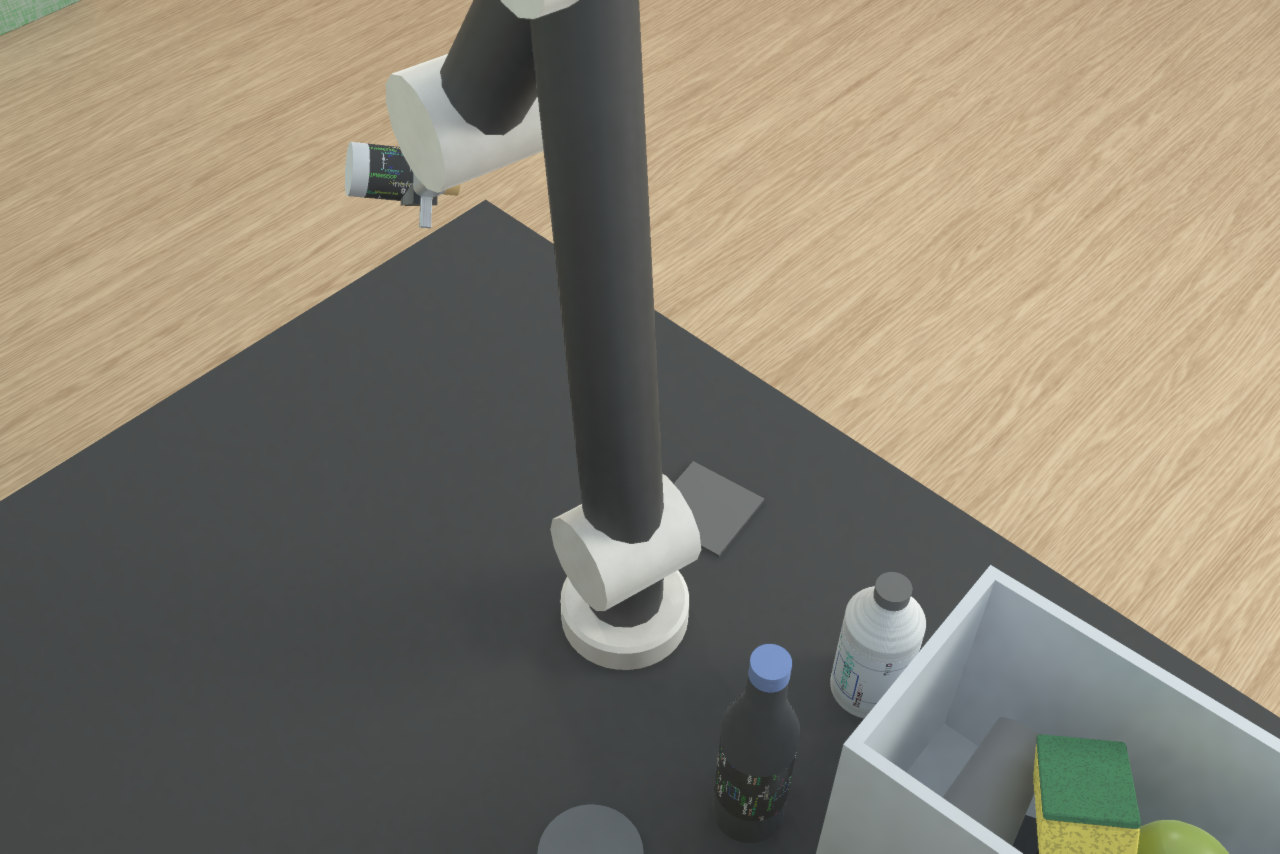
(1) Depth reading at the bottle at <876, 642>? (Unit: m) Digits only.
Solution: 1.13
(2) For this image, determine the depth of pixel <229, 454>. (Unit: m) Digits only.
Solution: 1.41
(3) Who is nearer to the camera, the cup at <998, 779> or pixel <489, 340>?
Solution: cup at <998, 779>
(4) What distance separates the sponge at <1084, 797> from pixel <229, 454>? (Unit: m) Digits only.
Solution: 0.89
(5) please estimate depth for the tile at <716, 506>
(Unit: m) Digits only.
Solution: 1.37
(6) Which object lies further away from the lens, the sponge at <1084, 797> or pixel <676, 619>?
Solution: pixel <676, 619>
